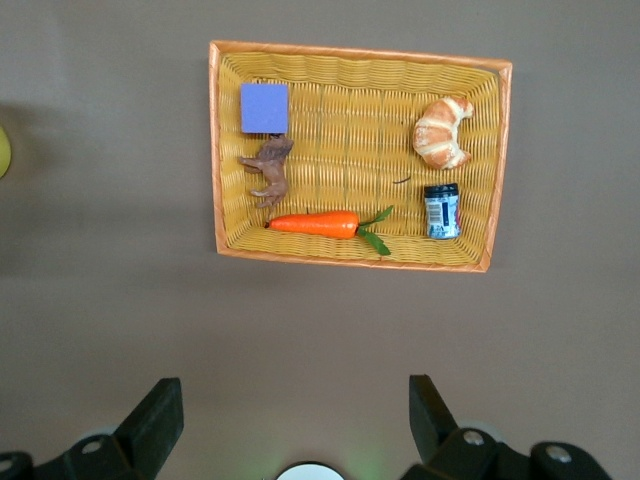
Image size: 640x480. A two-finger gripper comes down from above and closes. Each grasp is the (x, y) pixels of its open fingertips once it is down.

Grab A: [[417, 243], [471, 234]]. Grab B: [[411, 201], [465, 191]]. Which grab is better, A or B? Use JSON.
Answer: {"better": "B", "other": "slips"}

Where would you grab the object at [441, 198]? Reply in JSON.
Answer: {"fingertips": [[417, 211], [460, 208]]}

